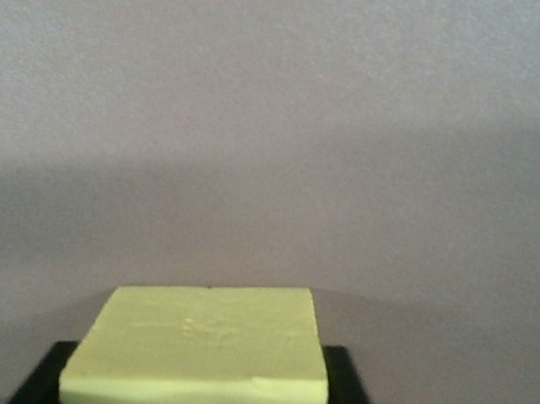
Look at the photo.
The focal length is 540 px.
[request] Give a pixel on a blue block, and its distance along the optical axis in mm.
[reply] not in this picture
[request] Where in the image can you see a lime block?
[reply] 191,385
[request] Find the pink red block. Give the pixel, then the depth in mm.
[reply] not in view
